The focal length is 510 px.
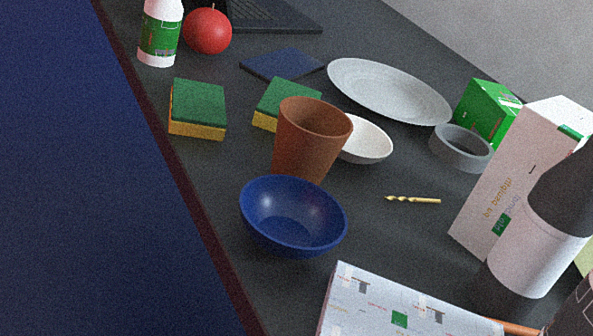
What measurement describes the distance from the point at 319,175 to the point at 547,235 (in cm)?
22.7

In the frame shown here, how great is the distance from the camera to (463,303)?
48.5cm

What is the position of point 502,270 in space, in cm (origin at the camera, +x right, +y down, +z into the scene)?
(18.6, 9.2, 45.9)

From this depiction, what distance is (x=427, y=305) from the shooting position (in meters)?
0.438

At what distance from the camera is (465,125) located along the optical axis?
32.32 inches

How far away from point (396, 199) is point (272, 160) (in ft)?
0.505

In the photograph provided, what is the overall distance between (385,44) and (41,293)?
0.892 m

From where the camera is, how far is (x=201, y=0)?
896 mm

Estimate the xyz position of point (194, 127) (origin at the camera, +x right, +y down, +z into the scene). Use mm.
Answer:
(-113, -45, 570)

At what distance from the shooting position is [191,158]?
0.546 meters

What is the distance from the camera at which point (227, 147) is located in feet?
1.916

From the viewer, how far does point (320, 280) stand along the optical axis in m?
0.456

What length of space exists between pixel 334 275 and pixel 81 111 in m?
1.455

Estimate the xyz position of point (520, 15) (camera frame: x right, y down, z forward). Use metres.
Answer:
(0.472, -0.321, 1.053)

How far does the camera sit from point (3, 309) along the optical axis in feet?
3.445

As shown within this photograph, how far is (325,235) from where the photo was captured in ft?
1.597

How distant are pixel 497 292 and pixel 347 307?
154mm
